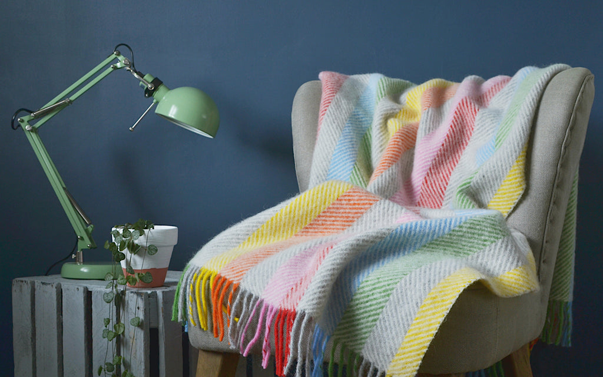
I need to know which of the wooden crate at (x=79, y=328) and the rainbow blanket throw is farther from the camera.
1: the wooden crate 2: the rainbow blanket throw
1

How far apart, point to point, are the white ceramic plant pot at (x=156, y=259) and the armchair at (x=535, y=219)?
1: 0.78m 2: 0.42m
1

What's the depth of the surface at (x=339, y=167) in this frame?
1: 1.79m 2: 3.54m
1

